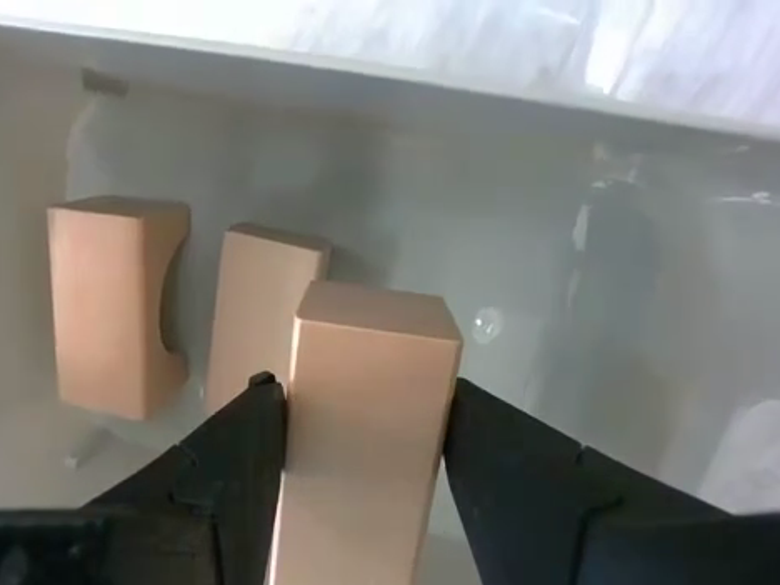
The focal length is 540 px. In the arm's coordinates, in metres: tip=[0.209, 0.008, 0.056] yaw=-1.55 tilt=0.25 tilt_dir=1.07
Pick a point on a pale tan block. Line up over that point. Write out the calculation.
Pale tan block: pixel (364, 357)
Spot straight below the gripper: (364, 398)
Offset right in the picture ~ 0.001 m
Offset up in the picture ~ 0.012 m
Picture right, in the arm's axes = (cos(yaw), sin(yaw)) = (cos(-1.55), sin(-1.55)) = (0.021, -1.000)
Picture up, in the arm's axes = (-sin(yaw), cos(yaw)) = (1.000, 0.021)
Move = offset right * picture right + offset up * picture up = 0.001 * (0.021, -1.000) + 0.012 * (1.000, 0.021) = (0.012, -0.001) m
Goal = tip + move = (0.209, 0.008) + (0.012, -0.001) = (0.221, 0.007) m
Distance to move = sqrt(0.012**2 + (-0.001)**2) = 0.012 m
Lined up before moving (within 0.02 m)? 0.012 < 0.02, so yes
